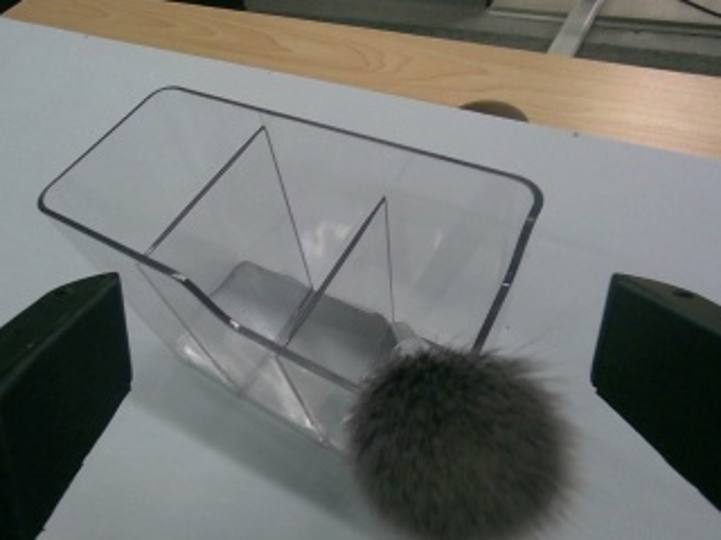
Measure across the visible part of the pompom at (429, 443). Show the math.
True size ~ 2.5 cm
Edge pixels: (350, 443), (564, 443)
Size in pixels = 564 - 350 = 214 px
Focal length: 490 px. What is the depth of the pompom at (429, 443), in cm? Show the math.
Distance = focal length * true size / size in pixels = 490 * 2.5 / 214 = 5.7 cm
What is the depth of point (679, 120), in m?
0.280
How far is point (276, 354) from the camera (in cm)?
11.8
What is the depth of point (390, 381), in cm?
6.1
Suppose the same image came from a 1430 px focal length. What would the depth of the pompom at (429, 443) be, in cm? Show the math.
Distance = focal length * true size / size in pixels = 1430 * 2.5 / 214 = 16.7 cm
